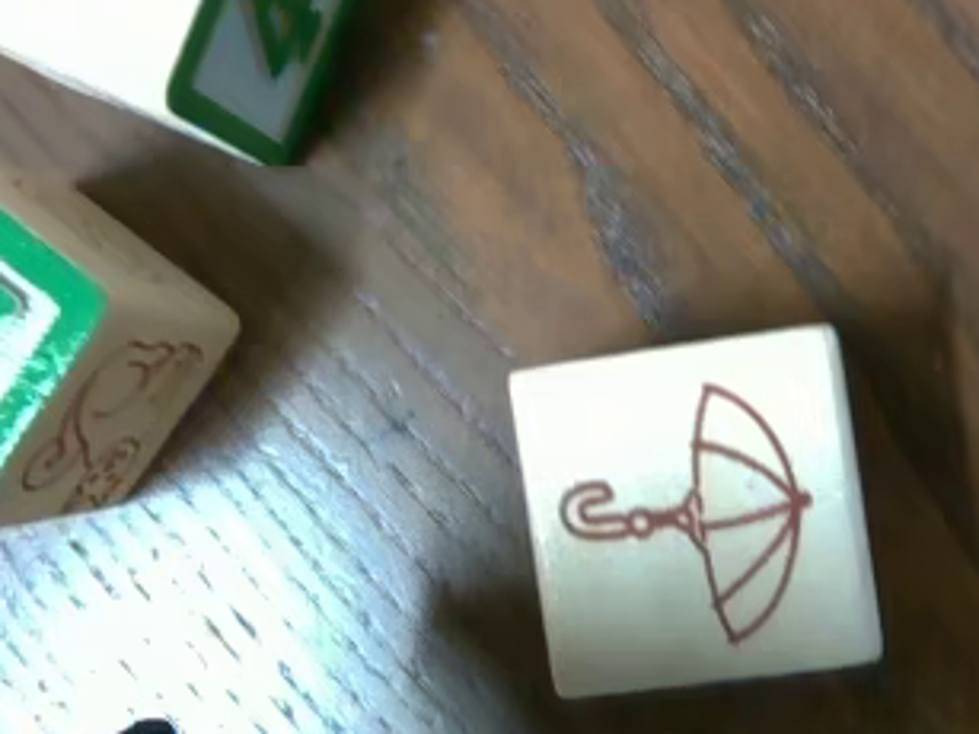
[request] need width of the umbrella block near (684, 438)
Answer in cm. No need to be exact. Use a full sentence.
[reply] The span of the umbrella block near (684, 438) from edge to edge is 3 centimeters.
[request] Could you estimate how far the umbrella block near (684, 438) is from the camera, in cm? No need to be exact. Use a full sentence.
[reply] The umbrella block near (684, 438) is at a depth of 9 centimeters.
